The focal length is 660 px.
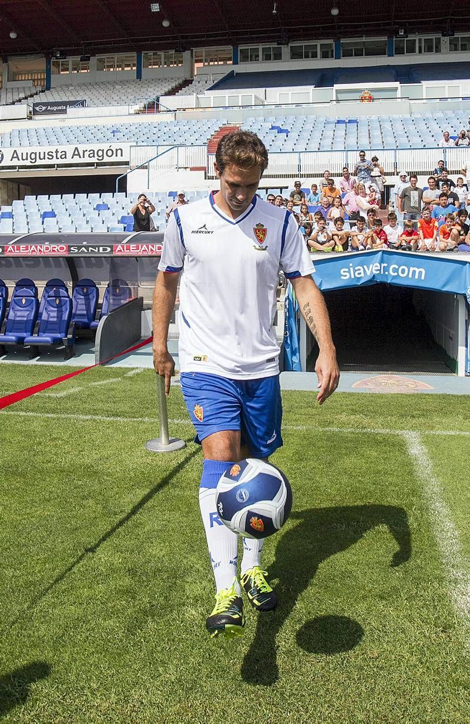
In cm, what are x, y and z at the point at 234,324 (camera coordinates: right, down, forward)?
(0, -18, 317)

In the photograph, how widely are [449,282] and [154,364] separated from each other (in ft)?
29.6

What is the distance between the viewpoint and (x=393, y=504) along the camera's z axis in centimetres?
490

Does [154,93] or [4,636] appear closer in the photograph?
[4,636]

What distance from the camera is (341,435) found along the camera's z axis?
23.1 ft

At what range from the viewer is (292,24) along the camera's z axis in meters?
41.4

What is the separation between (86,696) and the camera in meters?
2.66

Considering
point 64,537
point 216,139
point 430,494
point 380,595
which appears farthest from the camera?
point 216,139

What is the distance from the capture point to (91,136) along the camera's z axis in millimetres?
32375

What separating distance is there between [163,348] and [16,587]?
155 cm

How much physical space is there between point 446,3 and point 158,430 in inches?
1591

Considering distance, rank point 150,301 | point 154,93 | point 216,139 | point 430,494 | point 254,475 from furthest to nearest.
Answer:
point 154,93 > point 216,139 > point 150,301 > point 430,494 > point 254,475

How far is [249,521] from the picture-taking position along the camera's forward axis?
2.81 m

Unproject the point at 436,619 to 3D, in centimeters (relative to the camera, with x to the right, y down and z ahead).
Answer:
(100, 128, 327)

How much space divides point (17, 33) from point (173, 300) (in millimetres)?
47565

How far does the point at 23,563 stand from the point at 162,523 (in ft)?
3.22

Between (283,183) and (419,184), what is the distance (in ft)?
15.1

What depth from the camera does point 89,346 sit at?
562 inches

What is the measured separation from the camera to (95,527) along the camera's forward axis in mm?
4438

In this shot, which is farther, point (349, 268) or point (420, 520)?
point (349, 268)

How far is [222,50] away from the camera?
144 feet

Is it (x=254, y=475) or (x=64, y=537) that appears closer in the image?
(x=254, y=475)

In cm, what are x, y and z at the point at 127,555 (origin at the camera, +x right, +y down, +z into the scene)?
(-65, 117, 399)
